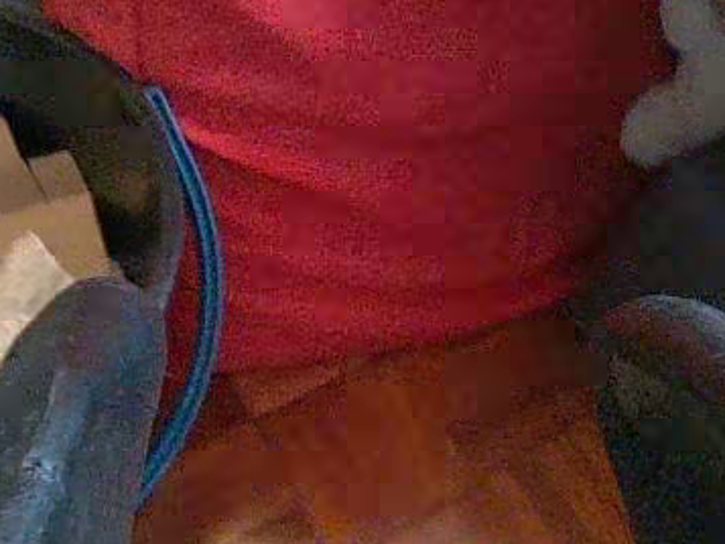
**From this vantage point, how far off is the spot at (45, 137)? Round it.**
19 inches

**does the spot at (711, 15) sit further than 40 inches away from the lens**
No

**Under 2 inches from the camera, the spot at (602, 413)?**
No

**depth of the spot at (230, 484)
Round it.**
23 inches

